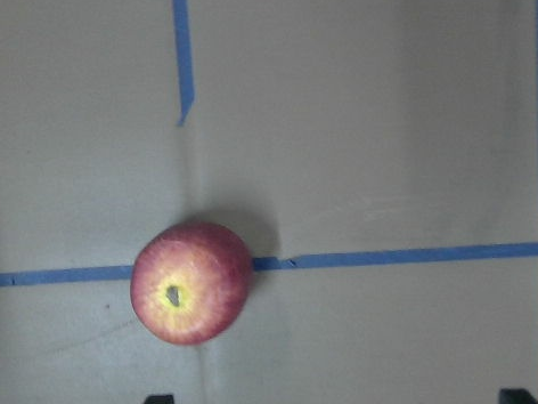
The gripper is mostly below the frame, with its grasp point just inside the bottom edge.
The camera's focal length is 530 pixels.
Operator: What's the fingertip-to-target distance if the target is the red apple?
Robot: approximately 6.8 inches
